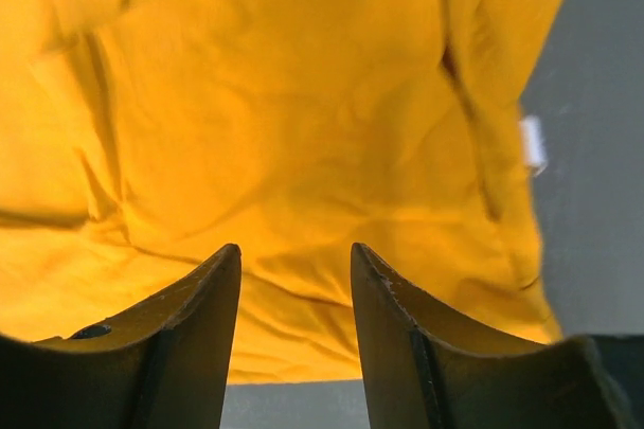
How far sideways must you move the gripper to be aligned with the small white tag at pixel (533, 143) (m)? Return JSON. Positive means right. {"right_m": 0.087}
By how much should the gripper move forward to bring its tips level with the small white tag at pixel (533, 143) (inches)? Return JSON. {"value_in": 1.2}
